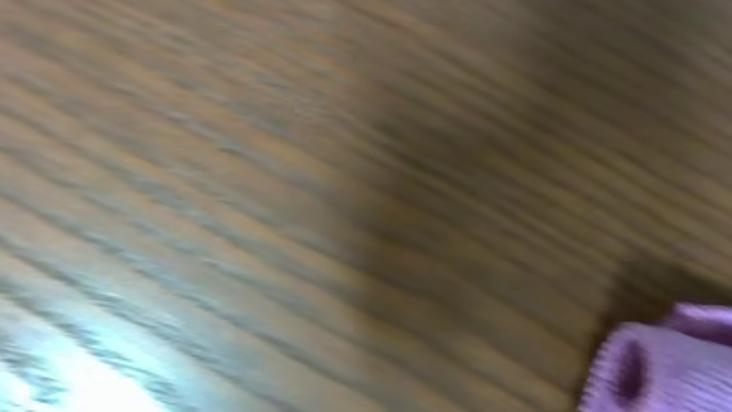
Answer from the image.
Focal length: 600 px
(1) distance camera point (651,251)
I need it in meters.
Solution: 0.177 meters.
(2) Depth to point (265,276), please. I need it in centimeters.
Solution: 16.6 centimeters.
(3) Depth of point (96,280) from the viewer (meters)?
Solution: 0.162 meters.
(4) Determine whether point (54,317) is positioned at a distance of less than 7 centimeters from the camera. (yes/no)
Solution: No.
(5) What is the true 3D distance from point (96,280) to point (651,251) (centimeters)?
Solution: 16.0 centimeters.
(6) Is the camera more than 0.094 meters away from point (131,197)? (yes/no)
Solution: Yes.
